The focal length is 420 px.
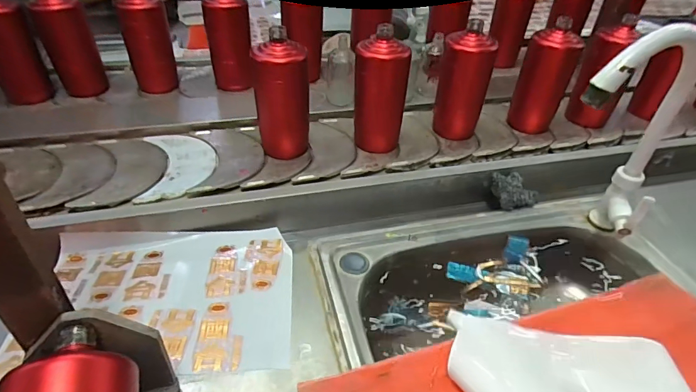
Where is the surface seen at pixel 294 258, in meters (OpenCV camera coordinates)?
(-0.071, 0.082, 0.554)

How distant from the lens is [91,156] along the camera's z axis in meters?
0.66

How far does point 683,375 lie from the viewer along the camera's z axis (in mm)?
422

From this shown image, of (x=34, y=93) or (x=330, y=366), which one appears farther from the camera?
(x=34, y=93)

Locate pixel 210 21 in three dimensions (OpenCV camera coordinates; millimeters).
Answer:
(-256, -325, 785)

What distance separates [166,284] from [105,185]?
0.21m

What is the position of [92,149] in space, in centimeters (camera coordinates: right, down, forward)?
(-40.5, -7.3, 66.8)

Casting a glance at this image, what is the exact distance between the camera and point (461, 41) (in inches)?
26.29

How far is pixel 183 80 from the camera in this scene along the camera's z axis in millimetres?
879

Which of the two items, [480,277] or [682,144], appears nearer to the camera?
[480,277]

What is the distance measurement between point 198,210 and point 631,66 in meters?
0.54

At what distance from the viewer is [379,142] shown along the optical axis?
0.70 m

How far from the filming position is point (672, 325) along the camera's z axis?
0.47 m

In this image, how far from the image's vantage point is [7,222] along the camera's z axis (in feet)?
0.89

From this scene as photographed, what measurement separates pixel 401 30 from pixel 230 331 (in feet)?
3.55

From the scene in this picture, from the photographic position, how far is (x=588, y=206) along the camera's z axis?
2.131ft

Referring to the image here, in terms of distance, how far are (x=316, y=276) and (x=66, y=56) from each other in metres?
0.66

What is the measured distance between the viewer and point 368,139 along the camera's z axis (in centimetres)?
69.7

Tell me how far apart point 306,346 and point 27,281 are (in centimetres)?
25.6

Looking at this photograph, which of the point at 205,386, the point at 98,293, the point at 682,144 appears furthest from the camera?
the point at 682,144

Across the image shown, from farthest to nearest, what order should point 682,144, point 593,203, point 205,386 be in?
point 682,144
point 593,203
point 205,386

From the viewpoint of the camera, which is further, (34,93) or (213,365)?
(34,93)

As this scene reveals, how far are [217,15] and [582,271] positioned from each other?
753 mm
